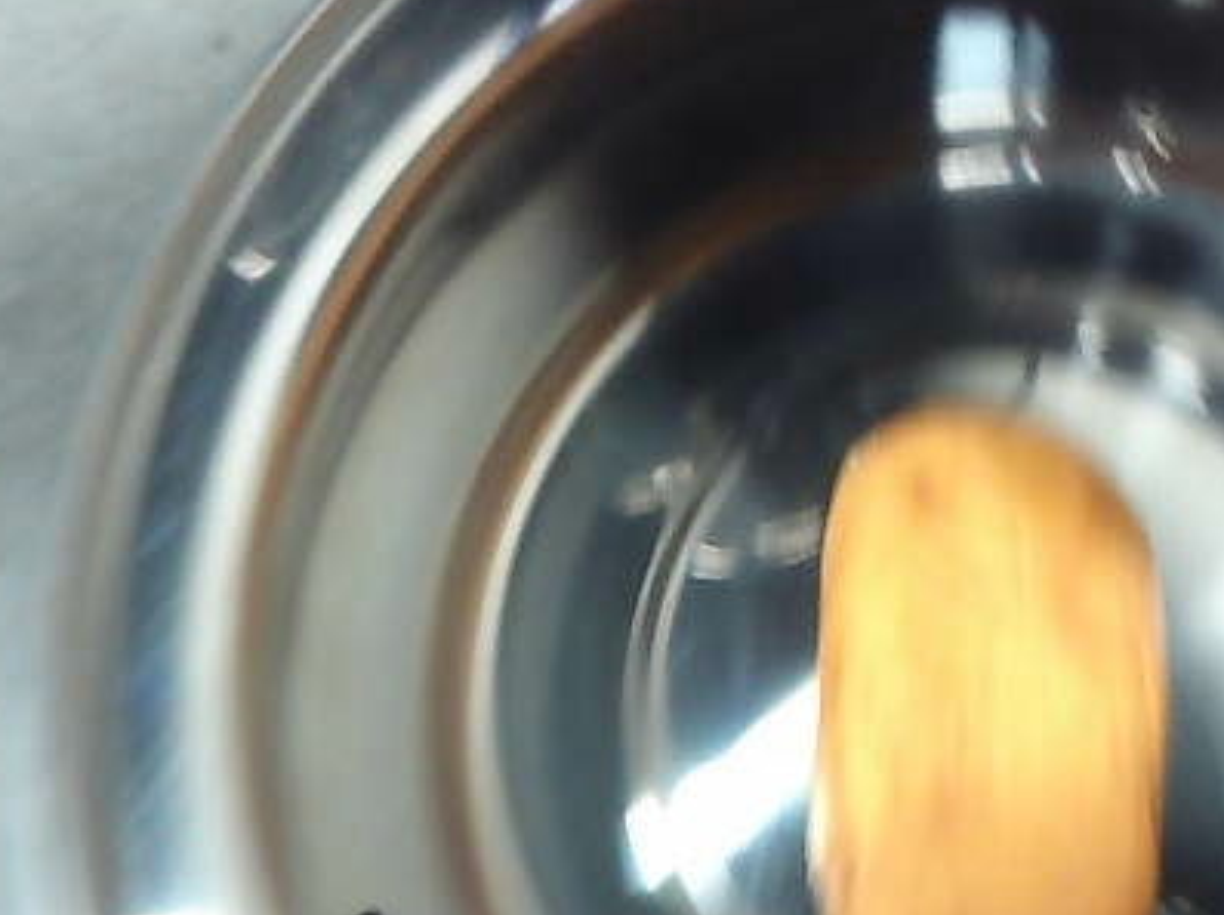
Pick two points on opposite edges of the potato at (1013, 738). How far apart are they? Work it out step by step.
Real size: about 4.7 cm
Edges: (819, 730), (1167, 745)
Size in the image = sqrt((1167 - 819)^2 + (745 - 730)^2) = 348 px
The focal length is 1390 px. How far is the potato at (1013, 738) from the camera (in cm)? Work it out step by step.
Distance from the camera = focal length * real size / size in the image = 1390 * 4.7 / 348 = 18.8 cm
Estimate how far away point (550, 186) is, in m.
0.187
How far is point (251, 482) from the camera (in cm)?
17.5
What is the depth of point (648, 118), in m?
0.187
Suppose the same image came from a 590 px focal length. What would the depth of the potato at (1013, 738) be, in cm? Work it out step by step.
Distance from the camera = focal length * real size / size in the image = 590 * 4.7 / 348 = 8.0 cm
